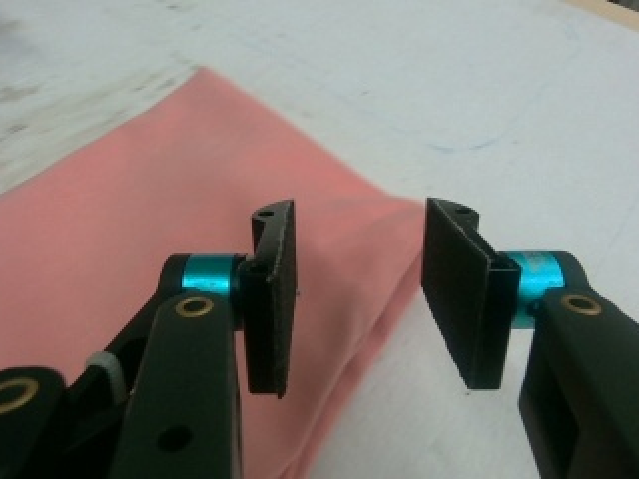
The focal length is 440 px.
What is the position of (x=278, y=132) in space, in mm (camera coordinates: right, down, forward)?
(-21, -56, 226)

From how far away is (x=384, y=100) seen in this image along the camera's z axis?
247mm

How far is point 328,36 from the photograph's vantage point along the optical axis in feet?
0.92

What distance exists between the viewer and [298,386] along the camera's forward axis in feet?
0.50

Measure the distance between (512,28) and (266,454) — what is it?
30.5 centimetres

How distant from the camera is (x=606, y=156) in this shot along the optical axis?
229 mm

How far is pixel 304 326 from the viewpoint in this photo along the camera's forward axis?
0.17 meters

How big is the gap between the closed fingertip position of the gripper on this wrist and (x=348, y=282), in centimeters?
6.7

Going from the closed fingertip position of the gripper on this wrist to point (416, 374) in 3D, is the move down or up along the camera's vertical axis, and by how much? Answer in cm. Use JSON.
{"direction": "down", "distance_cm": 4.3}

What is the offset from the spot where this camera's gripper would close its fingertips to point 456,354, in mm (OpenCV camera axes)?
(21, 18, -19)

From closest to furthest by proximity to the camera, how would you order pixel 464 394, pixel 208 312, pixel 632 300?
pixel 208 312, pixel 464 394, pixel 632 300

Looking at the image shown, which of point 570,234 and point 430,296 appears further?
point 570,234

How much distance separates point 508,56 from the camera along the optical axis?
27.7 centimetres

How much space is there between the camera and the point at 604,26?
11.99 inches

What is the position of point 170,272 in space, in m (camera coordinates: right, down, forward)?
(-0.029, 0.006, 0.085)

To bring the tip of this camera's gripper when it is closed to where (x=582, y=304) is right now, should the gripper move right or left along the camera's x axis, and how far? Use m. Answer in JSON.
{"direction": "right", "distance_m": 0.036}

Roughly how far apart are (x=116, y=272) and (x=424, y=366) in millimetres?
125

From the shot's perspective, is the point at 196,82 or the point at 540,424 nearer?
the point at 540,424

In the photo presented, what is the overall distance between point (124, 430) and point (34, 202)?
18.1 cm

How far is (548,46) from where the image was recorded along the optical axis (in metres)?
0.29

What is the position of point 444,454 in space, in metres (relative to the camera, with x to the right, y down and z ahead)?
(0.041, 0.070, 0.142)

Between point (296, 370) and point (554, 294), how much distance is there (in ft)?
0.34

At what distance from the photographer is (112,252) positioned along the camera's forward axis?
0.584ft

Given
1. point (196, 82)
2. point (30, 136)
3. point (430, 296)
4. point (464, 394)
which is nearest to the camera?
point (430, 296)

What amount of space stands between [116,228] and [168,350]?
0.14m

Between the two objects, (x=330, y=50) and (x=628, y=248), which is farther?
(x=330, y=50)

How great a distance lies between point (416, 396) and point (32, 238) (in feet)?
0.55
